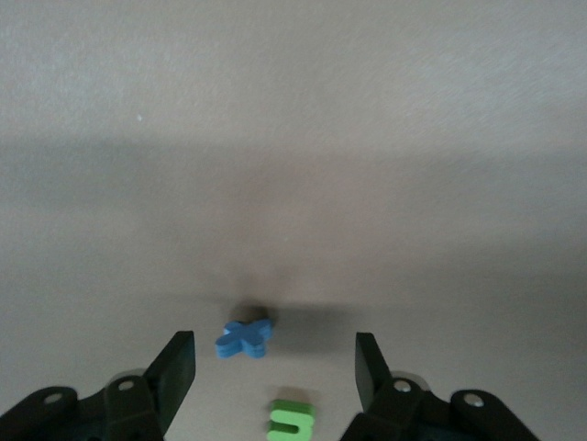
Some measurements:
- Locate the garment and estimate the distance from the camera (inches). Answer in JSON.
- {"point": null, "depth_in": null}
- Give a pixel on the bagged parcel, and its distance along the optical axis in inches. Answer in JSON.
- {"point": null, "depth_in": null}
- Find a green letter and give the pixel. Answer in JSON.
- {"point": [290, 417]}
